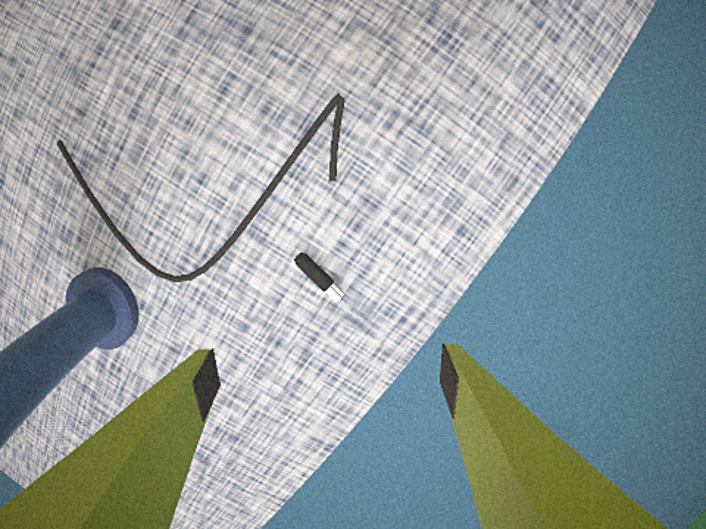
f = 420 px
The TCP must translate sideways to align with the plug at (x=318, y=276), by 2.0 centimeters to the left.
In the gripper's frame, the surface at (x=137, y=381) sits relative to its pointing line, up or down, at 17.8 centimeters down.
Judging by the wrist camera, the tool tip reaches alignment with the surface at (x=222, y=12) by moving up.
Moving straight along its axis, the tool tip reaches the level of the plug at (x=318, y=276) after 22.9 centimeters.
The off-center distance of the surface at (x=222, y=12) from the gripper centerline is 10.7 centimeters to the left.
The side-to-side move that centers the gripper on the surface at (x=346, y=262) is 0.5 centimeters to the right.
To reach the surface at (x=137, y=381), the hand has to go left.
